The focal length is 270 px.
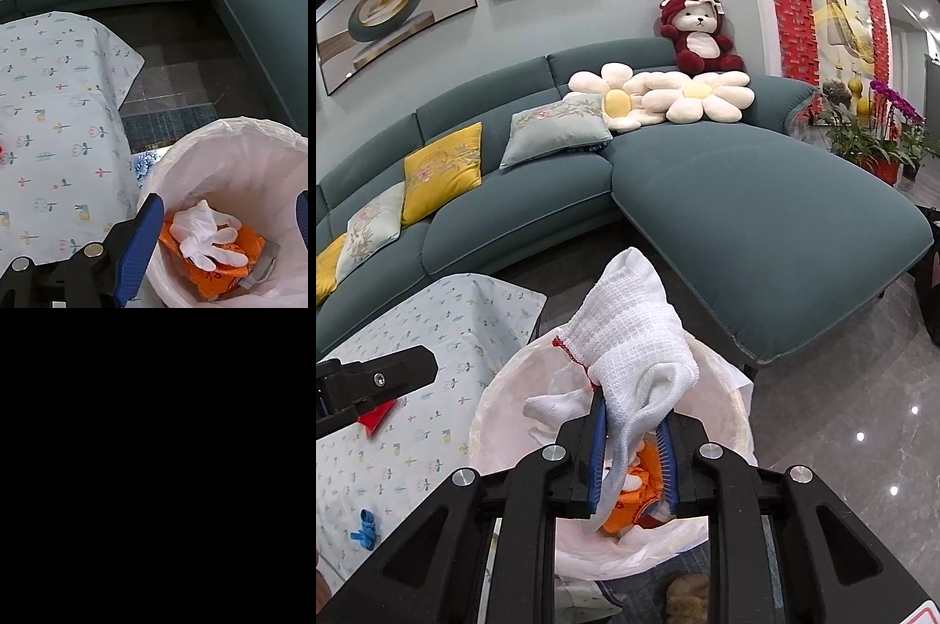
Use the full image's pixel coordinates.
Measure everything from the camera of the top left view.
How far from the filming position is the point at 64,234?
0.26 metres

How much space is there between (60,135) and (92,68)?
0.361 feet

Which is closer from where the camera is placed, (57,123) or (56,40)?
(57,123)

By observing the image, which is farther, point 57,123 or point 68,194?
point 57,123

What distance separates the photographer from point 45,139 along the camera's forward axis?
309 mm

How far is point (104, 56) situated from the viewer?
42.7 centimetres

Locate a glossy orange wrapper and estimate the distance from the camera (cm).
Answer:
[216, 276], 36.8 cm

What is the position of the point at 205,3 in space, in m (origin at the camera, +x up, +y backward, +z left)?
(0.715, -1.127, -0.216)

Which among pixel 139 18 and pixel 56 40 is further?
pixel 139 18

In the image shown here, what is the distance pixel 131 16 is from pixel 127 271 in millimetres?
1161

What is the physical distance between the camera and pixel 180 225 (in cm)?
37.2

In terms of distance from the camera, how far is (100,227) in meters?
0.27

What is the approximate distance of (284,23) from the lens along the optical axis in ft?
1.72

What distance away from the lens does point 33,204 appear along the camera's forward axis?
0.900ft

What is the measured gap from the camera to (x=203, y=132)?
28.8 centimetres

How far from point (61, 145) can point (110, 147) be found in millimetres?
59

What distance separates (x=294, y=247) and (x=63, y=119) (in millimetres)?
372

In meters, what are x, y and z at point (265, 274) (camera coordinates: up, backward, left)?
(-0.199, -0.378, -0.165)
